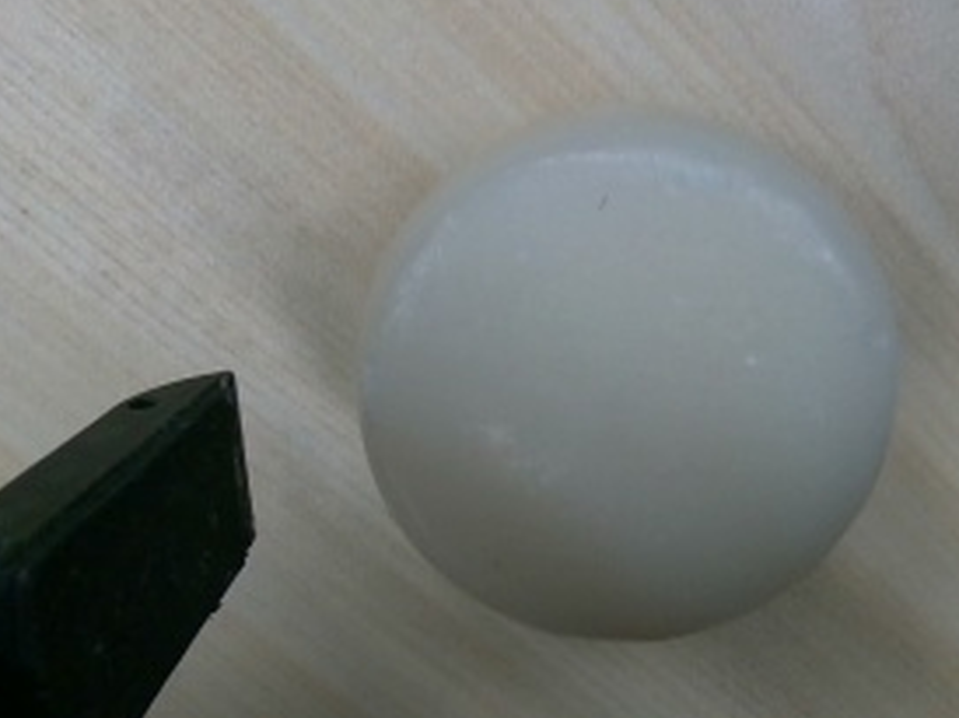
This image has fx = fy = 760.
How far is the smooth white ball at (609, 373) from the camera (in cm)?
8.7
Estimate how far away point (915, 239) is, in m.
0.117
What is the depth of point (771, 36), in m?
0.110
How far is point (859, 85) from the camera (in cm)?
11.2
